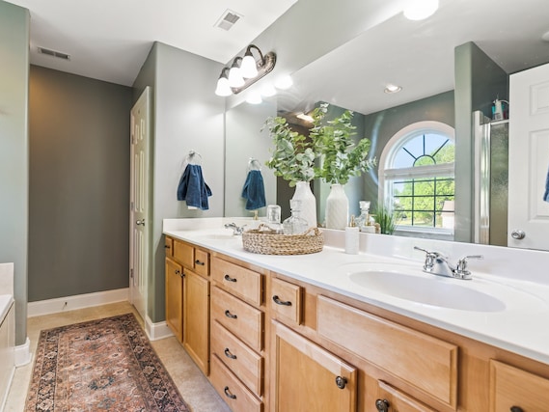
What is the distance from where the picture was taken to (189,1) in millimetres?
1799

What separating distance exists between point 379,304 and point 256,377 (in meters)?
0.72

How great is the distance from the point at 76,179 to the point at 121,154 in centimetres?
50

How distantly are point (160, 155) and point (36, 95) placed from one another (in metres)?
1.52

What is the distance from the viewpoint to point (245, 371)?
122 cm

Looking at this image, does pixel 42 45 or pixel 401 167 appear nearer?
pixel 401 167

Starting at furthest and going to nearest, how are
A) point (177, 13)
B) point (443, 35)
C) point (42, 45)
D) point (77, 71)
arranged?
point (77, 71), point (42, 45), point (177, 13), point (443, 35)

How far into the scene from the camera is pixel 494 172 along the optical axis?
3.33 ft

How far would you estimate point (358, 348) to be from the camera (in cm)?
78

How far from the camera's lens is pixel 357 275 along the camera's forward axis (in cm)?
104

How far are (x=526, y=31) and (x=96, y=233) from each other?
11.2 ft

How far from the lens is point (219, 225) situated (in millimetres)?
2548

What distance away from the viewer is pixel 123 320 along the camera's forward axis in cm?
249

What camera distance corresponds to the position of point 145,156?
2.41 m

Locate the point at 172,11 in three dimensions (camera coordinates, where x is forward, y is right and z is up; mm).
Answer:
(1887, -699, 1326)

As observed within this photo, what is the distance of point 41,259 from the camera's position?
102 inches

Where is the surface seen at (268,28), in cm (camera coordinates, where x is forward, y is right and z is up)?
(203, -5, 128)

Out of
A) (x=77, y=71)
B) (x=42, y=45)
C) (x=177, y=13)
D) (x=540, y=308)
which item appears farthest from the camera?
(x=77, y=71)

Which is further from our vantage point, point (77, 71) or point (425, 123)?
point (77, 71)

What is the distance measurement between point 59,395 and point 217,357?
94cm

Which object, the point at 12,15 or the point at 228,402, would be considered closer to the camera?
the point at 228,402

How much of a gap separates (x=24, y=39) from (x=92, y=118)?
3.47 feet

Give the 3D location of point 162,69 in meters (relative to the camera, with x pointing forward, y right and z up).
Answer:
(2.25, -0.91, 1.11)
